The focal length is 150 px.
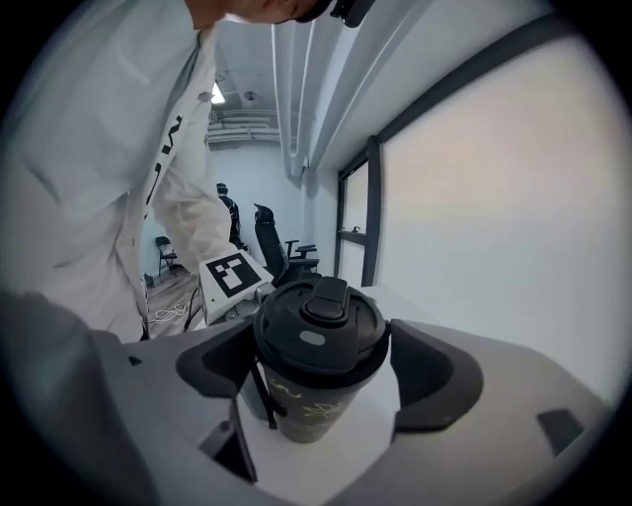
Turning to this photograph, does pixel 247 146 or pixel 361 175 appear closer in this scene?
pixel 361 175

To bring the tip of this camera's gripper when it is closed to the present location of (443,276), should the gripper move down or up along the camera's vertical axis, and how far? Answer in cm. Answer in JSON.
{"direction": "down", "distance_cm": 8.2}

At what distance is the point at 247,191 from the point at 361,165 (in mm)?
2454

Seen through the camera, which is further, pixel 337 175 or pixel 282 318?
pixel 337 175

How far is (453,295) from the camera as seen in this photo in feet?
1.772

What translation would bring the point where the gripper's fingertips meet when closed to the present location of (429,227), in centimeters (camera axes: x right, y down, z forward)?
(62.9, -17.4, 61.0)

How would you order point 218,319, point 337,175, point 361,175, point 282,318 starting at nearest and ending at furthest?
point 282,318, point 218,319, point 361,175, point 337,175

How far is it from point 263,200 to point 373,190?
8.119 ft

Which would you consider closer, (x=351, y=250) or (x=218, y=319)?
(x=218, y=319)

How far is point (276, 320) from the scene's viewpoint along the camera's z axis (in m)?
0.071

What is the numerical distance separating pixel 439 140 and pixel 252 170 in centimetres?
329.0

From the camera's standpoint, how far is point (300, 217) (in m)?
2.969

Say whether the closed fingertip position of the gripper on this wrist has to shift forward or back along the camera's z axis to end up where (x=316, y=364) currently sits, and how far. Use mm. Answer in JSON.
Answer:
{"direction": "back", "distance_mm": 53}

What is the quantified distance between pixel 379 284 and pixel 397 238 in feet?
1.444

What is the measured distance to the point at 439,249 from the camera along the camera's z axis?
0.642 m

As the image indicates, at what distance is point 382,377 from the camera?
20.6 cm

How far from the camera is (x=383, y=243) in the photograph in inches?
46.20

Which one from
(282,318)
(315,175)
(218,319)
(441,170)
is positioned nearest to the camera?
(282,318)

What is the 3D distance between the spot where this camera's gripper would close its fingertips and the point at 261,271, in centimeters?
11.2

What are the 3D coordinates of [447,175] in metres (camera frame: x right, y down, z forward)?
(0.648, -0.369, 0.556)

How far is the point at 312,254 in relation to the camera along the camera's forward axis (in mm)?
2415

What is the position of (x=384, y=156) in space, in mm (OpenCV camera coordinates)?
(573, -796, 1096)

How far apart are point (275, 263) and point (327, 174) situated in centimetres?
161.5

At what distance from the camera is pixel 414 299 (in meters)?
0.809

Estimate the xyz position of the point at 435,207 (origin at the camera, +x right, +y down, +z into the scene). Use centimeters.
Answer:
(63.0, -22.6, 65.7)

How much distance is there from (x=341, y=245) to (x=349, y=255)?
0.336m

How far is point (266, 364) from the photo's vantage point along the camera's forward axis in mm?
71
